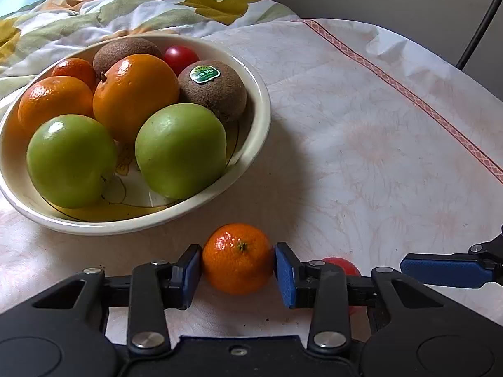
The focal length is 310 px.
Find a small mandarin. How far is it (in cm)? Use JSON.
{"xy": [238, 258], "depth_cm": 13.3}
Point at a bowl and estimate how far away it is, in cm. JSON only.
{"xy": [260, 110], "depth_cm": 19.9}
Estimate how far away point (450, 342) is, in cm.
5.1
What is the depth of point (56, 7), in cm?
73.5
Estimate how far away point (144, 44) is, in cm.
22.1
